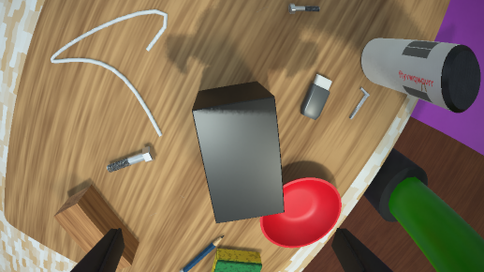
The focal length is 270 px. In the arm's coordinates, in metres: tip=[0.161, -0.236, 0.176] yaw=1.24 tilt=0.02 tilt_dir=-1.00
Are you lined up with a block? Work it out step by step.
Block: at (240, 150)
Spot straight below the gripper: (224, 149)
Gap right in the image ≈ 0.012 m
Gap up in the image ≈ -0.001 m
Image right, in the arm's axes = (cos(yaw), sin(yaw)) = (cos(1.24), sin(1.24)) = (0.325, 0.946)
Image up, in the arm's axes = (-sin(yaw), cos(yaw)) = (-0.946, 0.325)
Move = gap right × image right + gap up × image up = 0.012 × (0.325, 0.946) + (-0.001) × (-0.946, 0.325) = (0.005, 0.011) m
Target = tip + move = (0.161, -0.236) + (0.005, 0.011) = (0.166, -0.225) m
Length of the move = √(0.005² + 0.011²) = 0.012 m
Lined up (within 0.02 m)? 0.012 < 0.02, so yes
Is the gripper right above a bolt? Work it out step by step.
Bolt: at (134, 158)
Spot straight below the gripper: (224, 149)
Gap right in the image ≈ -0.096 m
Gap up in the image ≈ -0.043 m
Image right, in the arm's axes = (cos(yaw), sin(yaw)) = (cos(1.24), sin(1.24)) = (0.325, 0.946)
Image up, in the arm's axes = (-sin(yaw), cos(yaw)) = (-0.946, 0.325)
Move = gap right × image right + gap up × image up = -0.096 × (0.325, 0.946) + (-0.043) × (-0.946, 0.325) = (0.009, -0.105) m
Target = tip + move = (0.161, -0.236) + (0.009, -0.105) = (0.170, -0.341) m
Length of the move = √(0.009² + (-0.105)²) = 0.105 m
Lined up (within 0.02 m)? 0.105 ≥ 0.02, so no
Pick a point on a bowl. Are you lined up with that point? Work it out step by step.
Bowl: at (303, 213)
Spot straight below the gripper: (224, 149)
Gap right in the image ≈ 0.110 m
Gap up in the image ≈ -0.120 m
Image right, in the arm's axes = (cos(yaw), sin(yaw)) = (cos(1.24), sin(1.24)) = (0.325, 0.946)
Image up, in the arm's axes = (-sin(yaw), cos(yaw)) = (-0.946, 0.325)
Move = gap right × image right + gap up × image up = 0.110 × (0.325, 0.946) + (-0.120) × (-0.946, 0.325) = (0.149, 0.065) m
Target = tip + move = (0.161, -0.236) + (0.149, 0.065) = (0.310, -0.171) m
Length of the move = √(0.149² + 0.065²) = 0.163 m
Lined up (within 0.02 m)? 0.163 ≥ 0.02, so no
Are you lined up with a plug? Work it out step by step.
Plug: at (315, 98)
Spot straight below the gripper: (224, 149)
Gap right in the image ≈ 0.098 m
Gap up in the image ≈ 0.029 m
Image right, in the arm's axes = (cos(yaw), sin(yaw)) = (cos(1.24), sin(1.24)) = (0.325, 0.946)
Image up, in the arm's axes = (-sin(yaw), cos(yaw)) = (-0.946, 0.325)
Move = gap right × image right + gap up × image up = 0.098 × (0.325, 0.946) + 0.029 × (-0.946, 0.325) = (0.004, 0.102) m
Target = tip + move = (0.161, -0.236) + (0.004, 0.102) = (0.165, -0.134) m
Length of the move = √(0.004² + 0.102²) = 0.102 m
Lined up (within 0.02 m)? 0.102 ≥ 0.02, so no
